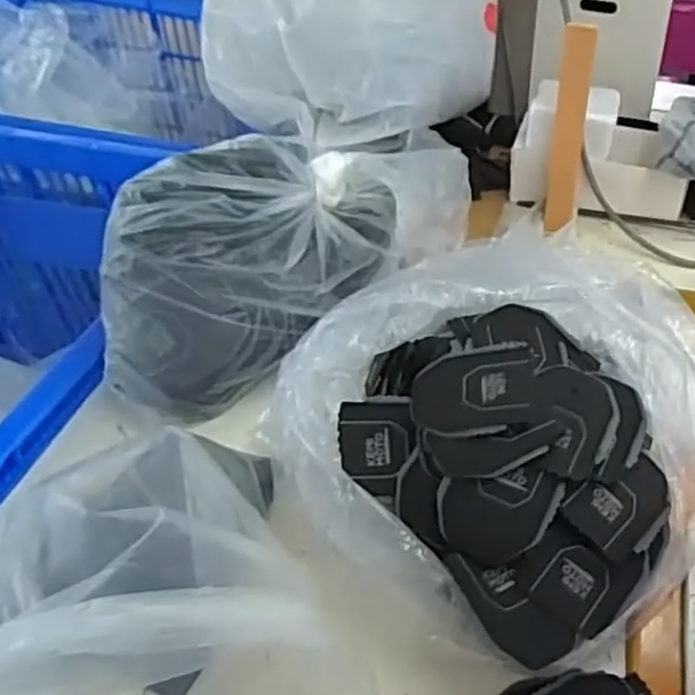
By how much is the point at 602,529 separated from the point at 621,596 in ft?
0.131

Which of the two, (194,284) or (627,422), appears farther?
(194,284)

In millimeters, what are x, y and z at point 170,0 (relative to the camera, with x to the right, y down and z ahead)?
(-241, -531, 1261)

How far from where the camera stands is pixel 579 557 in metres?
0.385

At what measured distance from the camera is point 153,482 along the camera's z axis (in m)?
0.442

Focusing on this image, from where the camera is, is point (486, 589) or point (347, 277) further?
point (347, 277)

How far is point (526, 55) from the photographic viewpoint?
2.646 feet

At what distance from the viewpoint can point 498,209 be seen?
74.3 centimetres

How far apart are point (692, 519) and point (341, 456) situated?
221 mm

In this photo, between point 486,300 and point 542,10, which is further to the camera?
point 542,10

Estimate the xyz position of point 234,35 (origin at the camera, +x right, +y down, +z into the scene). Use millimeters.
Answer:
(-89, -292, 752)

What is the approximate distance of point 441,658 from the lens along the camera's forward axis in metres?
0.383

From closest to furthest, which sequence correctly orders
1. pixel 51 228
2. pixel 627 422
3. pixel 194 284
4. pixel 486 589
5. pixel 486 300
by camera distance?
pixel 486 589, pixel 627 422, pixel 486 300, pixel 194 284, pixel 51 228

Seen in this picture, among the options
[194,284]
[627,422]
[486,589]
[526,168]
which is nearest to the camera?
[486,589]

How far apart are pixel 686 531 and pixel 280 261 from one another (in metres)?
0.339

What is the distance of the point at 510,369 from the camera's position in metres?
0.432

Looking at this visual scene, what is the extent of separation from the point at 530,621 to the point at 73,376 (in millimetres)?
383

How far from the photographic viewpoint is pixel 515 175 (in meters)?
0.731

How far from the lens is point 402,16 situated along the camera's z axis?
27.10 inches

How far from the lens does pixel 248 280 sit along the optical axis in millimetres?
529

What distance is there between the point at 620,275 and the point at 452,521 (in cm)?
23.1

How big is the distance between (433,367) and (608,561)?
0.548ft

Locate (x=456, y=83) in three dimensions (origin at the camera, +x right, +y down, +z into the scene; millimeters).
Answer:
(125, -272, 753)
